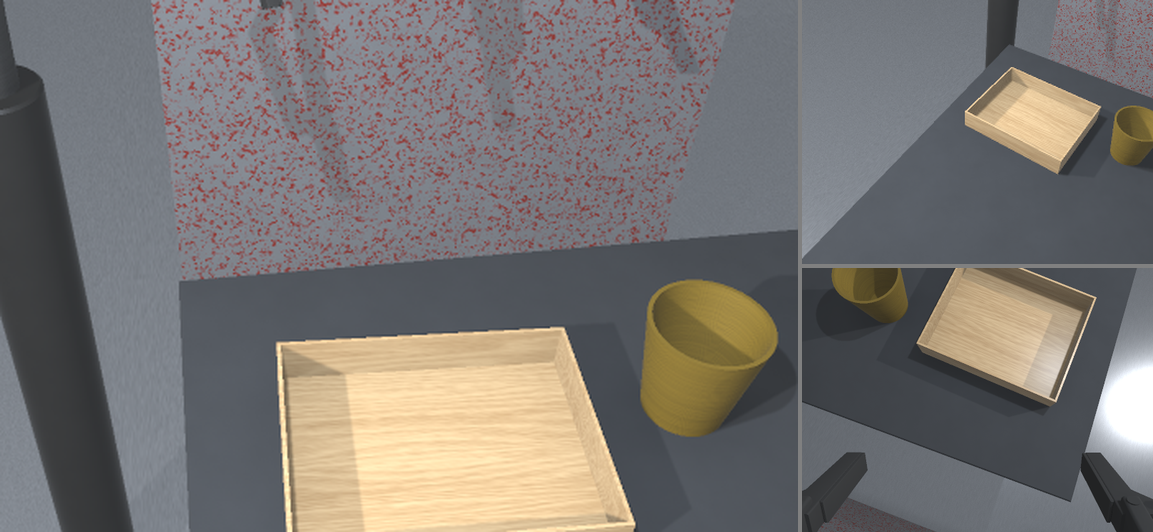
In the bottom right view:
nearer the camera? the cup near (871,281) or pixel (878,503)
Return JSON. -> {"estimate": "cup near (871,281)"}
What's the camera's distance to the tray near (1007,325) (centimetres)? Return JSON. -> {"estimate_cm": 40.5}
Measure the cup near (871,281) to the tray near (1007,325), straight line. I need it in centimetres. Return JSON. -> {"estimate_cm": 20.1}
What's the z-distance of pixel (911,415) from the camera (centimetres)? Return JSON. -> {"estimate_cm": 39.0}
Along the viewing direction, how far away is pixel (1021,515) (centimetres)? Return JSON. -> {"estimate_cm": 107.6}
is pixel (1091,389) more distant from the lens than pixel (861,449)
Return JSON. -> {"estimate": false}
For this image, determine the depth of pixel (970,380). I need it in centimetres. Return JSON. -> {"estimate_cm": 39.6}
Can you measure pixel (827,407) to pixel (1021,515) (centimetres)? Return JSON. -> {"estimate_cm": 88.3}
